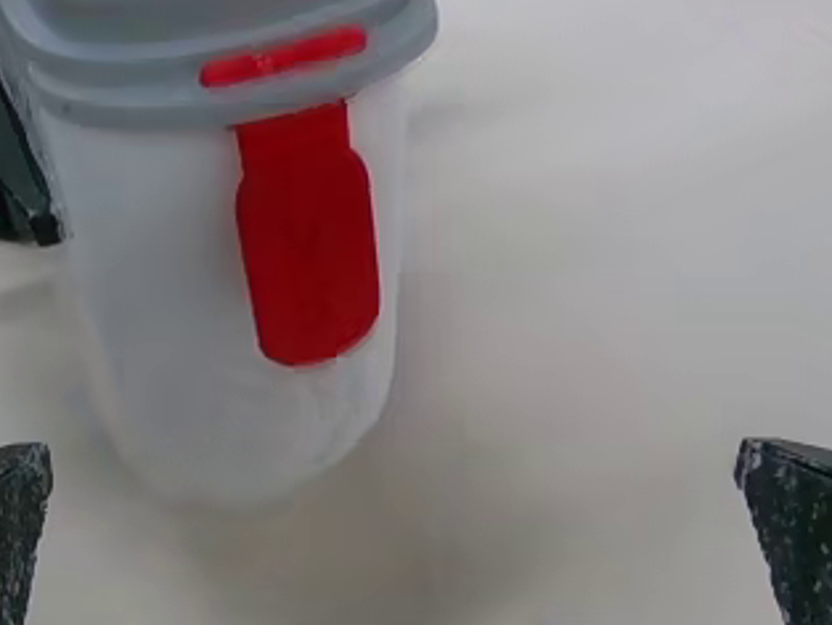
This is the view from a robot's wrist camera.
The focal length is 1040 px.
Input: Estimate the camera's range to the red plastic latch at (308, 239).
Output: Roughly 10.5 cm.
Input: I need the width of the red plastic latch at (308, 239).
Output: About 1.4 cm.
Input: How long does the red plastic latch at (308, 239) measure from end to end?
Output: Roughly 2.6 cm at its longest.
